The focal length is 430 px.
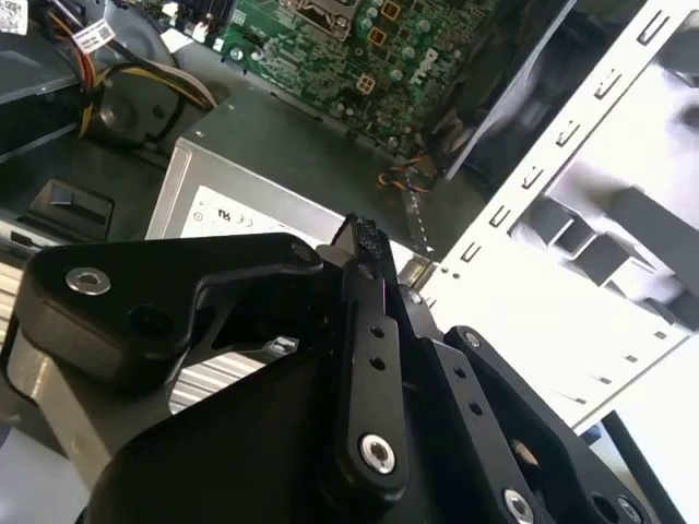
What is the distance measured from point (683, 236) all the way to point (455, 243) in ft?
0.693

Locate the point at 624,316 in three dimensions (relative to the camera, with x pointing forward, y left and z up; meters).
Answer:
(0.450, -0.290, -0.058)

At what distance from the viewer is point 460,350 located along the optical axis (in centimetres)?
10.0

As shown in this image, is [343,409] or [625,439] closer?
[343,409]

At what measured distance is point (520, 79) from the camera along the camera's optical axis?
18.5 centimetres

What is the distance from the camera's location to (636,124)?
1.116 feet

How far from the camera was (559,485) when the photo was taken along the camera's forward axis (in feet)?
0.264

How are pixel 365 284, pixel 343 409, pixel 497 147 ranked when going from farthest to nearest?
pixel 497 147 > pixel 365 284 > pixel 343 409

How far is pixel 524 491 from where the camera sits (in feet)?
0.217

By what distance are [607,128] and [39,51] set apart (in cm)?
41.4

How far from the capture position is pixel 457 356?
9.7 centimetres

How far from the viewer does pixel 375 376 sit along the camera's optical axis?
0.078 meters

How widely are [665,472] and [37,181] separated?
250.7 centimetres

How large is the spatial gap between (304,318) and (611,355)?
48.8 centimetres

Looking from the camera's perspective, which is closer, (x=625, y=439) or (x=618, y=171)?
(x=618, y=171)

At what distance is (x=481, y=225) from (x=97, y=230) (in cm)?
19.6

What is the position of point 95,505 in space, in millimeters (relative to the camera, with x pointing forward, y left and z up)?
(49, 29, -28)

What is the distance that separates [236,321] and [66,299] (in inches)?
1.57

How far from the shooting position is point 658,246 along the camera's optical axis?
0.322 metres

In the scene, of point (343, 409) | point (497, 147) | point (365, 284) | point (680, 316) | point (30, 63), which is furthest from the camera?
point (680, 316)

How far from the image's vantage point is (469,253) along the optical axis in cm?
21.2

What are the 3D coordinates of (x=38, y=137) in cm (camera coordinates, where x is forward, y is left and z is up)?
(26.6, 19.2, 7.7)

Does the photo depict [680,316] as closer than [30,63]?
No
